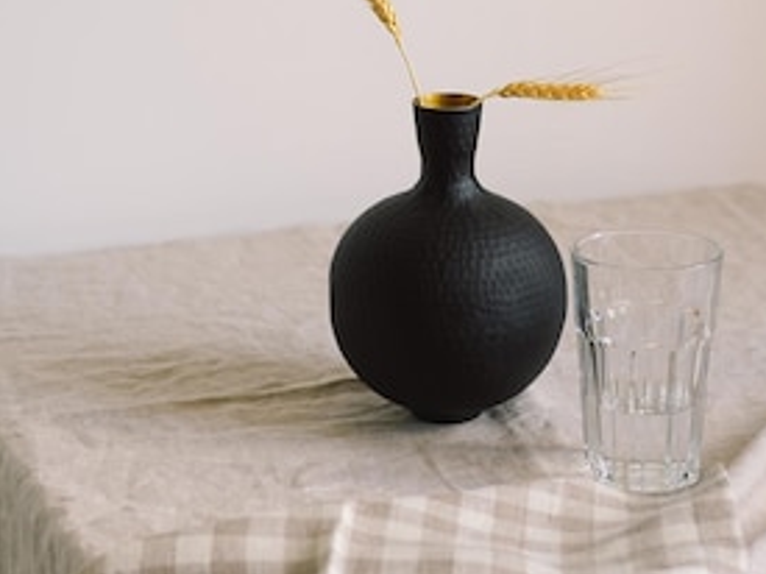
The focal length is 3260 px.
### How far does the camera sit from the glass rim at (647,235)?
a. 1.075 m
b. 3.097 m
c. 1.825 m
c.

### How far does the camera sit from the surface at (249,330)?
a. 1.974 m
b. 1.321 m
a.

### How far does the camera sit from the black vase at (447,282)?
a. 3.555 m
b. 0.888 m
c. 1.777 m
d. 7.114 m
c.

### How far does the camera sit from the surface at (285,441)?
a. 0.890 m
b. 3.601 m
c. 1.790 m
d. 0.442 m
c.

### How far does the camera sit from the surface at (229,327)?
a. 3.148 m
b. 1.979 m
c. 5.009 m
b.

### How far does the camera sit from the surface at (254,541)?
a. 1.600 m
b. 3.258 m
a.

